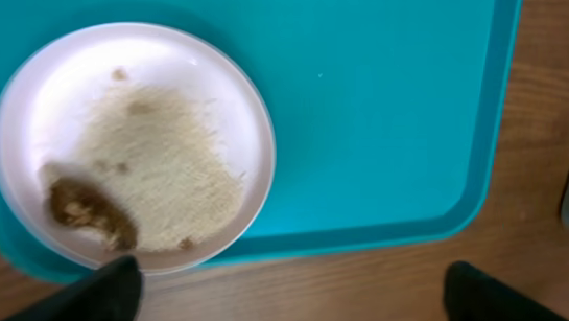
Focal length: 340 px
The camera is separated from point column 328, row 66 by 26.9 centimetres.
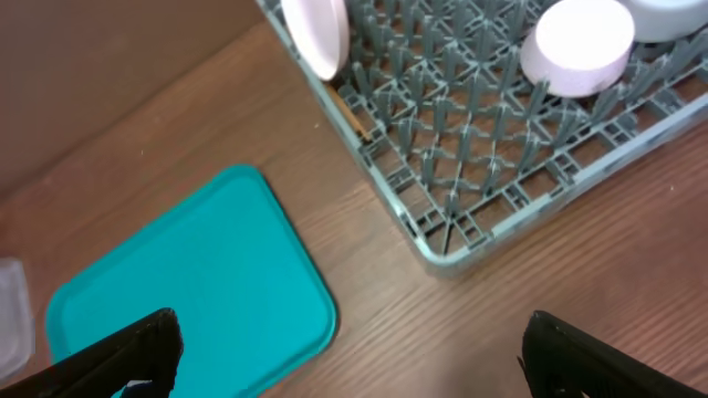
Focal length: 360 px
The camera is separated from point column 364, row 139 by 50.7 centimetres.
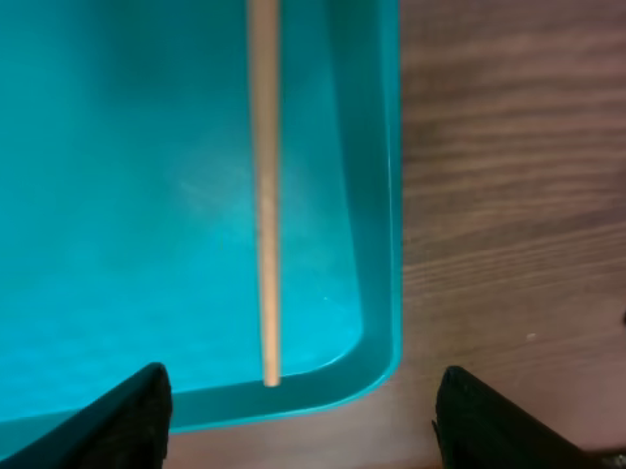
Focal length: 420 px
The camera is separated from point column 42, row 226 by 13.5 centimetres.
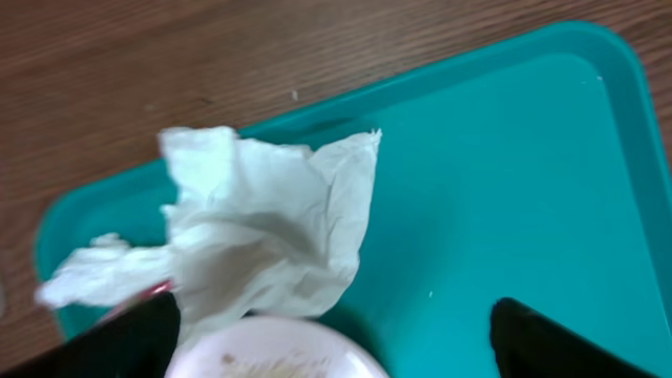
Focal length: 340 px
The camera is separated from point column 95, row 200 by 22.6 centimetres.
